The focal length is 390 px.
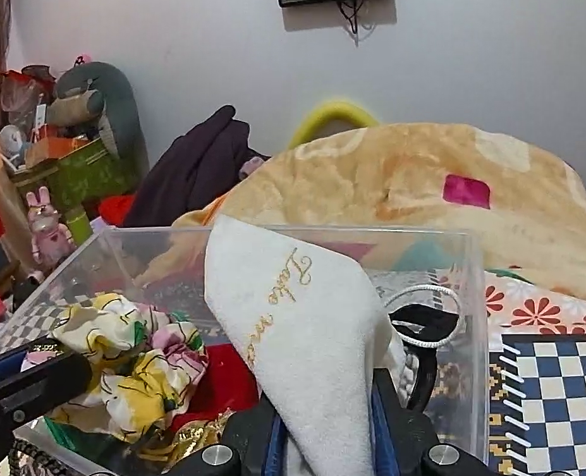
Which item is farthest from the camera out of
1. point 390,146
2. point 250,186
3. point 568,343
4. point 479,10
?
point 479,10

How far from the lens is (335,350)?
0.328ft

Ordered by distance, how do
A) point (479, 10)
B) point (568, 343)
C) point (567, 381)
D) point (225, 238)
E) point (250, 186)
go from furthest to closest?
point (479, 10)
point (250, 186)
point (568, 343)
point (567, 381)
point (225, 238)

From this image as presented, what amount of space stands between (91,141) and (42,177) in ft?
0.91

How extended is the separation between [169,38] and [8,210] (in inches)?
40.22

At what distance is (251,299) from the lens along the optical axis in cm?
11.8

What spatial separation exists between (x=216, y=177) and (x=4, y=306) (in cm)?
60.4

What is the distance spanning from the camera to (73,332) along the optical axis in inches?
5.78

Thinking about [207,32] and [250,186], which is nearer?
[250,186]

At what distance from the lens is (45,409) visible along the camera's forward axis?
0.370 feet

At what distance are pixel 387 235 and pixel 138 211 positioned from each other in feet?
2.53

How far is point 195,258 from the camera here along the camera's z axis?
0.25 meters

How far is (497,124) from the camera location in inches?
51.26

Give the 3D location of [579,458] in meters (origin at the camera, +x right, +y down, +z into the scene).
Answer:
(0.139, 0.103, 0.128)

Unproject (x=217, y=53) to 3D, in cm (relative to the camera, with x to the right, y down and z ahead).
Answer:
(-31.3, -76.0, 145.8)

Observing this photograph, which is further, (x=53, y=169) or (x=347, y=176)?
(x=53, y=169)

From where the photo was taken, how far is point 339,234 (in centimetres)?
20.7

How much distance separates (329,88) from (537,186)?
998mm

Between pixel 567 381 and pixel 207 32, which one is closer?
pixel 567 381

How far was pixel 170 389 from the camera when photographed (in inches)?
5.96

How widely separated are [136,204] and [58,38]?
1.44 m

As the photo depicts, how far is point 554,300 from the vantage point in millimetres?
259

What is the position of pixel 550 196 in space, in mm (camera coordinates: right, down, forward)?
(453, -88, 586)
